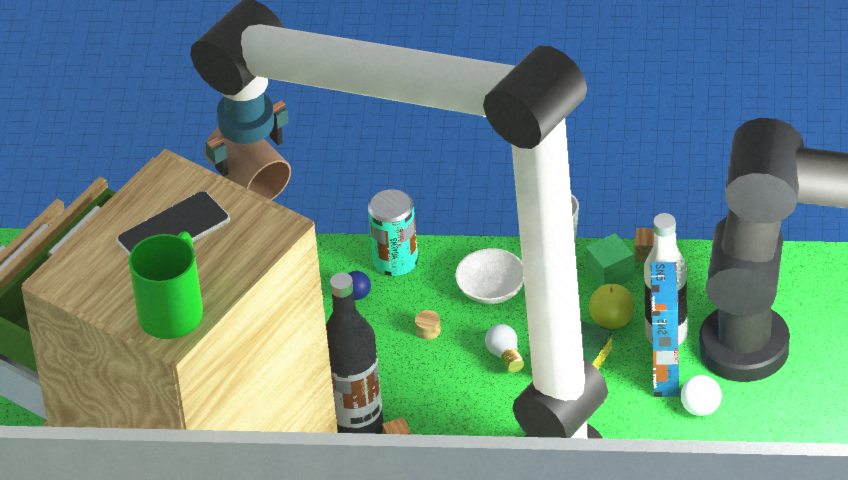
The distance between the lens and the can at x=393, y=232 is 5.56 m.
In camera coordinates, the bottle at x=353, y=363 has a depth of 5.28 m.
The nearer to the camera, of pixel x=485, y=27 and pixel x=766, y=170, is pixel x=766, y=170.
